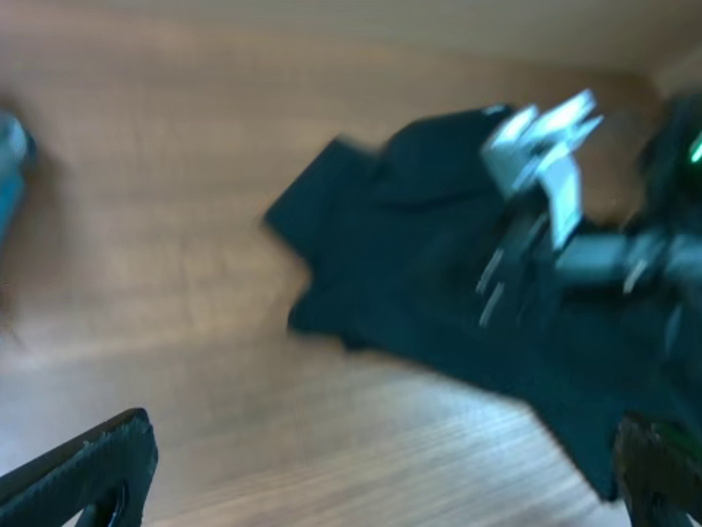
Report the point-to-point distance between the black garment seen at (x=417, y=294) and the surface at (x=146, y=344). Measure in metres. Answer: 0.263 m
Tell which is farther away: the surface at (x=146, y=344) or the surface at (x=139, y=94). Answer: the surface at (x=139, y=94)
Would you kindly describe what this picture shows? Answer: A dark piece of fabric, possibly a garment, lies on a light wooden surface, with a blurry silvery mechanical gripper over it and dark gripper fingers at the lower corners.
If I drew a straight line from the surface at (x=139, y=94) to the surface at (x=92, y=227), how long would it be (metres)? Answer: 0.160 m
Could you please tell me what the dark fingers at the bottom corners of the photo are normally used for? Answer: They are normally used for gripping and picking up objects.
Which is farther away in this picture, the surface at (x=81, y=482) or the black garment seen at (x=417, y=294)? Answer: the black garment seen at (x=417, y=294)
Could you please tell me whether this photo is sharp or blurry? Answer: The photo is quite blurry overall.
